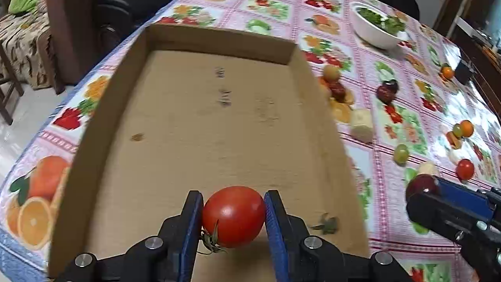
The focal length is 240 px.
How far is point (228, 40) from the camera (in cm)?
29.8
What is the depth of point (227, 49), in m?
0.30
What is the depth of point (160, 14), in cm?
38.7
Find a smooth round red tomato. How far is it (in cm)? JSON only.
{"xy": [234, 216], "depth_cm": 10.3}
